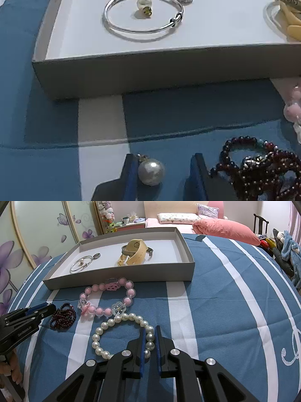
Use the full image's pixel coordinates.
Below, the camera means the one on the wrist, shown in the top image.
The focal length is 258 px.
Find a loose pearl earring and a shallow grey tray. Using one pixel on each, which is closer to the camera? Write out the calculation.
Loose pearl earring: at (151, 173), depth ≈ 12.0 cm
Shallow grey tray: at (208, 77), depth ≈ 16.0 cm
Depths: 12.0 < 16.0
Answer: loose pearl earring
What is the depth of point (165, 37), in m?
0.20
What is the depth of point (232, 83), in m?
0.17
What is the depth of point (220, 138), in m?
0.14
